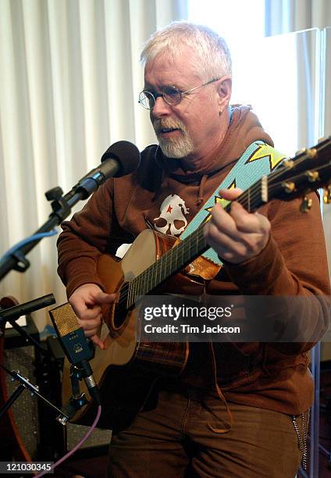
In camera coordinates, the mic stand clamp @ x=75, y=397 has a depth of 4.6 ft.
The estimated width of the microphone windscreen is 0.2 ft.
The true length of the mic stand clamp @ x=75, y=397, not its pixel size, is 0.3 ft.
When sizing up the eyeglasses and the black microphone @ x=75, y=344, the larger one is the black microphone.
